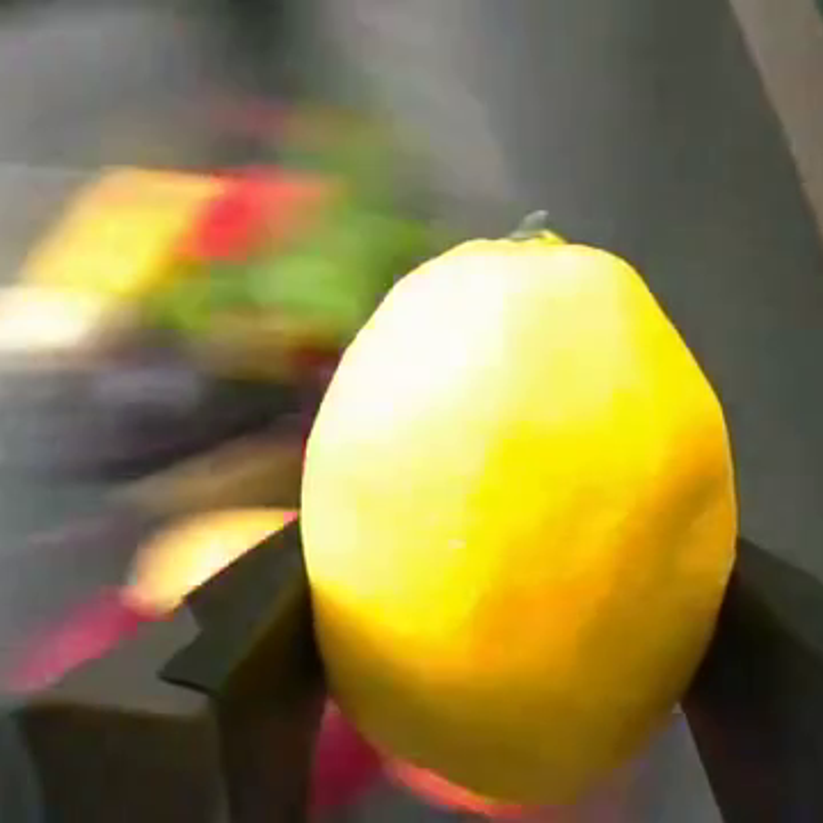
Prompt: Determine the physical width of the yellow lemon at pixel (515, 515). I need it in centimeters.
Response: Roughly 5 cm

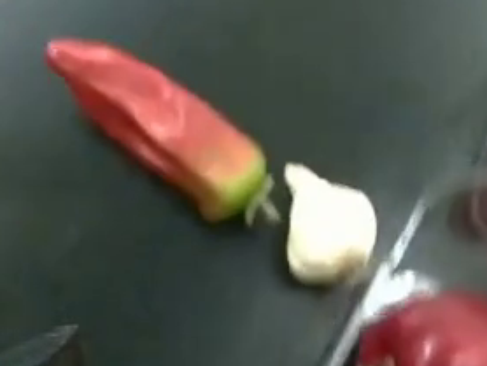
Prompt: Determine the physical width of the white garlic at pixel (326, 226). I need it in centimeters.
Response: Roughly 4 cm

